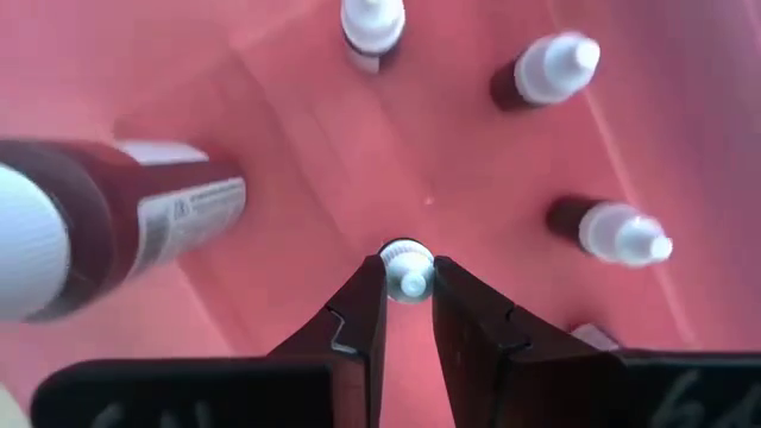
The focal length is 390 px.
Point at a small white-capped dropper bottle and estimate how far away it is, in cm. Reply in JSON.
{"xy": [406, 268], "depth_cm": 10.2}
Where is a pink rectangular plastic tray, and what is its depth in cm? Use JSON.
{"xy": [297, 142], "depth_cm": 14.5}
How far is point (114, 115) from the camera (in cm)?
14.3
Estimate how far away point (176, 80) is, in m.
0.142
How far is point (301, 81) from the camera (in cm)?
14.2
